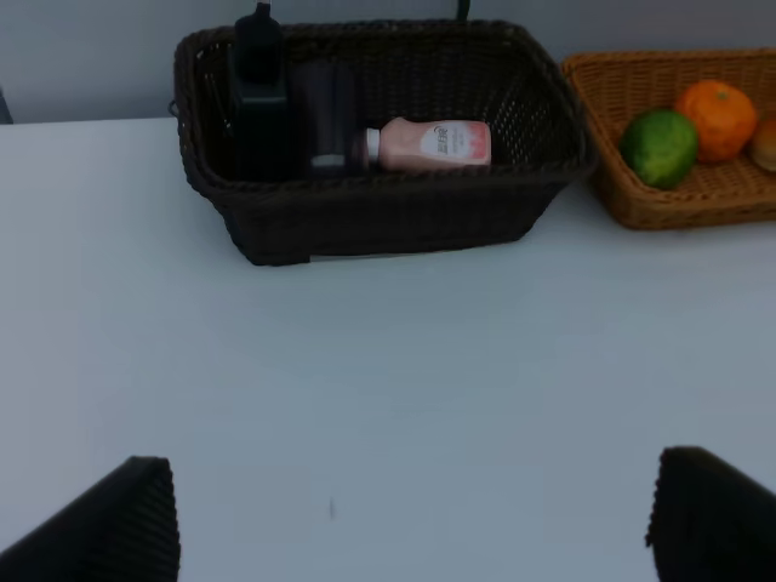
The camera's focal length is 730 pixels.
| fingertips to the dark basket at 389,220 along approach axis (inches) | 16.2 |
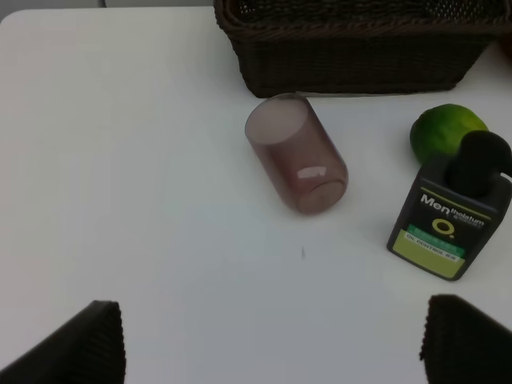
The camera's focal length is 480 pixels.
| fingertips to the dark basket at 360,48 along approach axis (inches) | 15.2 |
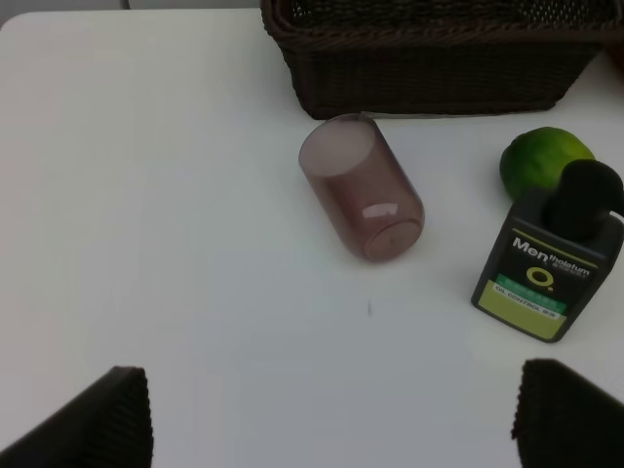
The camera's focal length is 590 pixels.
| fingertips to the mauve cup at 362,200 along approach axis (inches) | 11.0 |
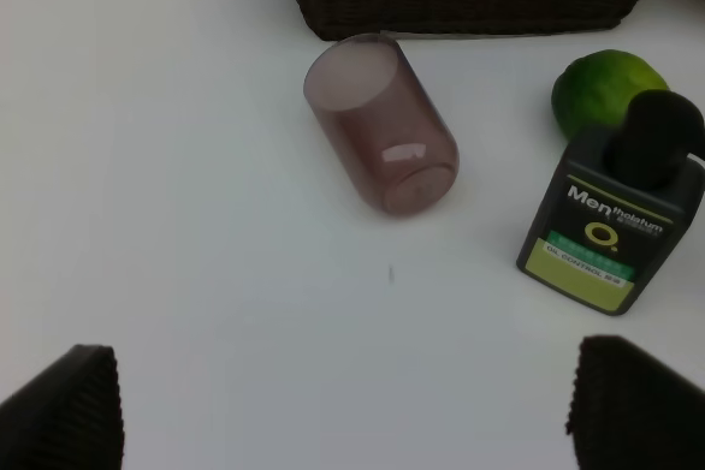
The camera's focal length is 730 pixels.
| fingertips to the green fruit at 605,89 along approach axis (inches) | 12.8 |
